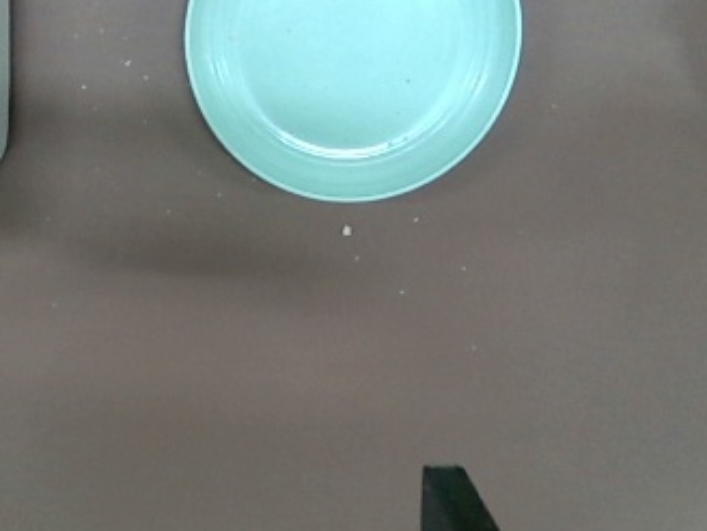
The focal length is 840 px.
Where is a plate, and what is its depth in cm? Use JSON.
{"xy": [356, 7], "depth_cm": 50.8}
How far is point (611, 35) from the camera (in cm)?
51.7
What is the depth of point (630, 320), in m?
0.566
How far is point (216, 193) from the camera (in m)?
0.545
